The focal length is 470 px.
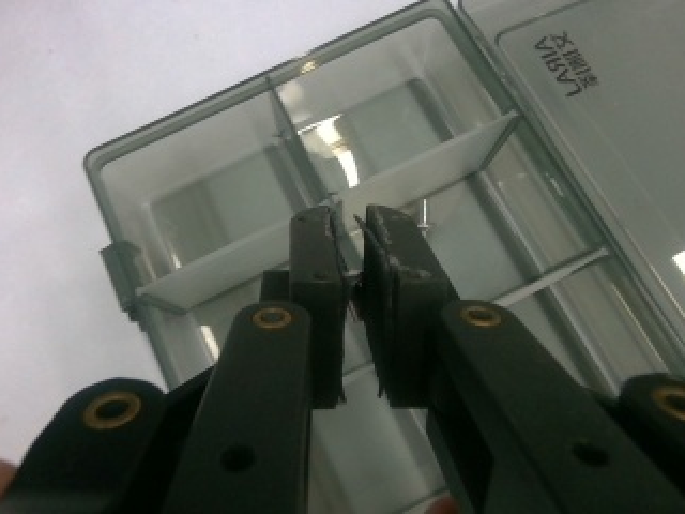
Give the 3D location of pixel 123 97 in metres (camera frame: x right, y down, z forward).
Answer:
(-0.094, -0.069, 0.193)

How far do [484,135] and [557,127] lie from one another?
38mm

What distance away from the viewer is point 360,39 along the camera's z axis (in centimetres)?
15.2

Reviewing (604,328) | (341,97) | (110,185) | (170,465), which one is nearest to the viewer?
(170,465)

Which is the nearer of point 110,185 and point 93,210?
point 110,185

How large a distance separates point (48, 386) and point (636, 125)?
0.240 meters

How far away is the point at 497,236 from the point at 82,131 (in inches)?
6.88

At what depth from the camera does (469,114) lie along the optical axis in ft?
0.618

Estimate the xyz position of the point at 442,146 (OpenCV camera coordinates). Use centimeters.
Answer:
(3.0, -3.3, 14.2)

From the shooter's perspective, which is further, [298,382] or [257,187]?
[257,187]

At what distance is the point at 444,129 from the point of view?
187 mm

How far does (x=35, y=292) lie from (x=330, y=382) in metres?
0.151

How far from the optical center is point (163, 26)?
201 millimetres

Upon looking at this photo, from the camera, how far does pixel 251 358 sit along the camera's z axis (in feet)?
0.215

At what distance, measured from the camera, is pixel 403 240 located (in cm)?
9.0

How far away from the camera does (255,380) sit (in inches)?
2.42

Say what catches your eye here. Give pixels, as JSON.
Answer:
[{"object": "screw", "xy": [354, 281]}]

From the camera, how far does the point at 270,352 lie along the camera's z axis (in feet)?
0.220
